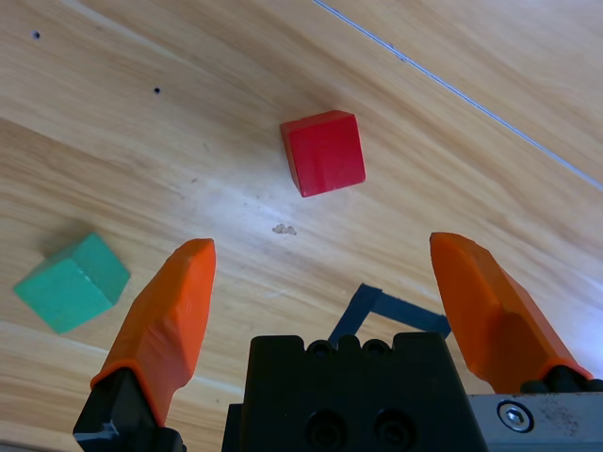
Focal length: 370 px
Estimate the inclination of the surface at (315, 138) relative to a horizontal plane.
~1 deg
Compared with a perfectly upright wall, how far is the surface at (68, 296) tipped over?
~90 deg
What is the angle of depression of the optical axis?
~67 deg
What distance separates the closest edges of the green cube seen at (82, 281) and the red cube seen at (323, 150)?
~13.0 cm
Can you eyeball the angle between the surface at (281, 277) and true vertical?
~90 deg
